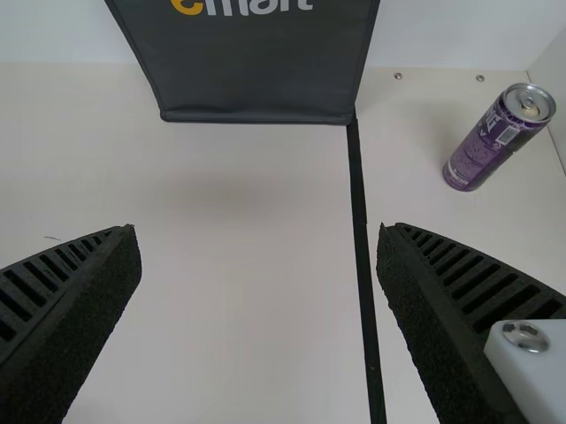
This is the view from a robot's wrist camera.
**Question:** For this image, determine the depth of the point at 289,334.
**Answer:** 40.9 centimeters.

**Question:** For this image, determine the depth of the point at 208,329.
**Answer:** 41.0 centimeters.

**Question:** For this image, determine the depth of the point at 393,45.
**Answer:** 56.3 centimeters.

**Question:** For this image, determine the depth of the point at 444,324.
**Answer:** 7.1 centimeters.

